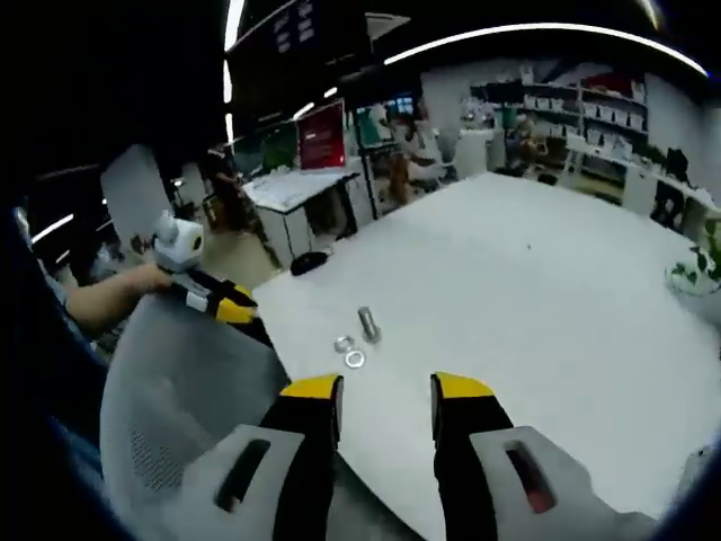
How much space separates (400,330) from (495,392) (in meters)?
0.198

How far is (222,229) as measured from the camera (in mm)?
4605

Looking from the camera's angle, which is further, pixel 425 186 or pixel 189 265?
pixel 425 186

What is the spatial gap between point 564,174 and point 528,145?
4.621 feet

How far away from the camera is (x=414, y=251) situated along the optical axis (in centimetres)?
61.5

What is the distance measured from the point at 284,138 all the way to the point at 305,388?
5040 millimetres

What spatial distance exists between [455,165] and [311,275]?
2.526m

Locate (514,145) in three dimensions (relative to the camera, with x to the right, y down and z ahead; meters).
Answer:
(2.449, -2.220, 3.257)

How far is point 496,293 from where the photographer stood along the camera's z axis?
0.428m

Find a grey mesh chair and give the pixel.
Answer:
[180,417]

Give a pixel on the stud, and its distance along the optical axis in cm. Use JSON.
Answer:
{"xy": [366, 326], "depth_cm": 38.8}

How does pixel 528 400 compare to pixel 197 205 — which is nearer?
pixel 528 400

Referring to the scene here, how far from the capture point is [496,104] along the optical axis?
2893 mm

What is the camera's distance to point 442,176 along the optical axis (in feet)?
8.211

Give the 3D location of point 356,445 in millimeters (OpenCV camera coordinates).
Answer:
(-25, 235, 260)

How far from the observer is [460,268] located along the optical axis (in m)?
0.517

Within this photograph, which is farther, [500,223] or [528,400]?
[500,223]

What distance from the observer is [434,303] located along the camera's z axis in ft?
1.473

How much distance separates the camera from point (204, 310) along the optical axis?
27.2 cm
